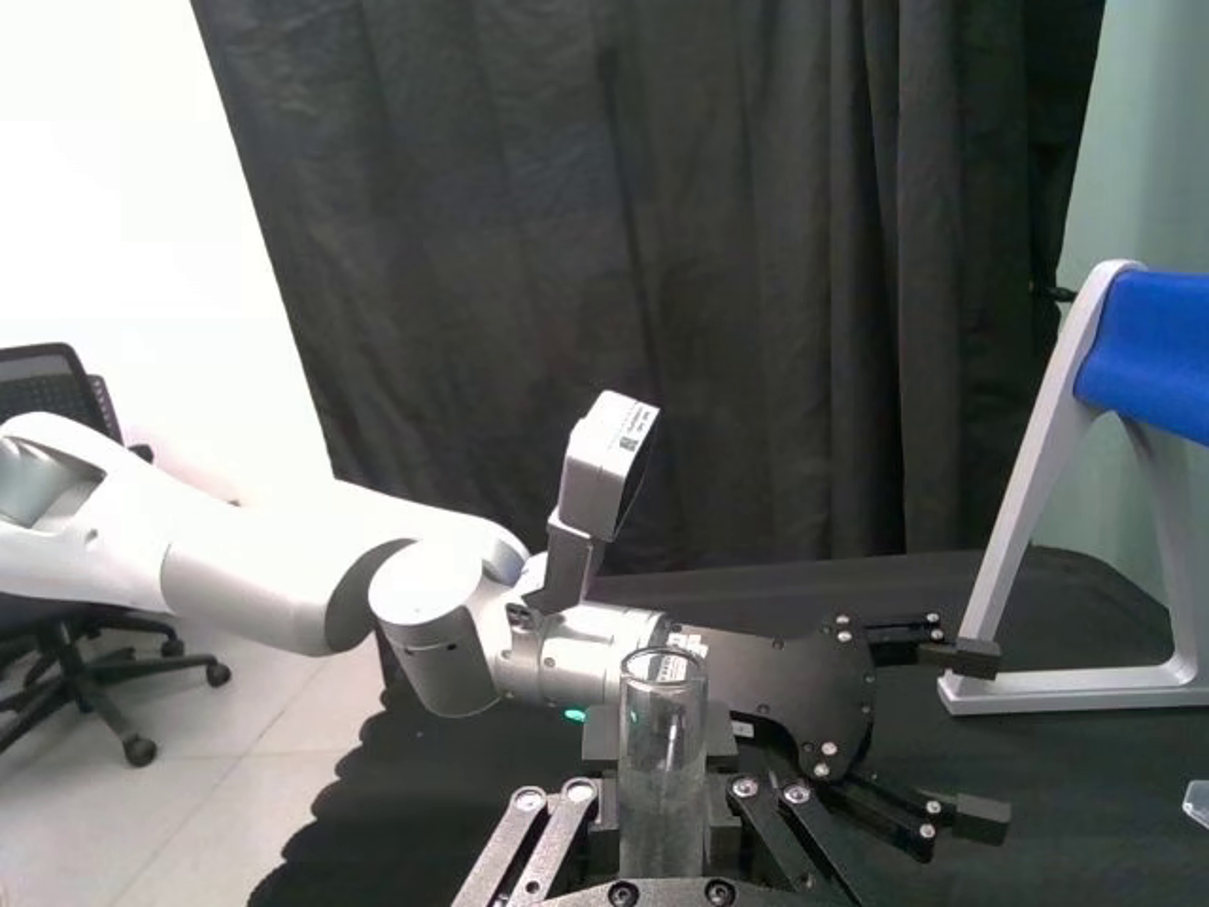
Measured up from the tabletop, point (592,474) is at 24.1 cm.
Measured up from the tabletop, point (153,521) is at 19.4 cm.
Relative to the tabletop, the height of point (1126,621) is 0.0 cm.
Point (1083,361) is 22.4 cm above the tabletop.
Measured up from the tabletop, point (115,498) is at 20.8 cm.
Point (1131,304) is 25.5 cm above the tabletop.
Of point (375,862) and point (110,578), point (110,578) is higher.
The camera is 31.9 cm above the tabletop.
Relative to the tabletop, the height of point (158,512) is 19.8 cm.
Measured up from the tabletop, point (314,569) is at 16.7 cm.
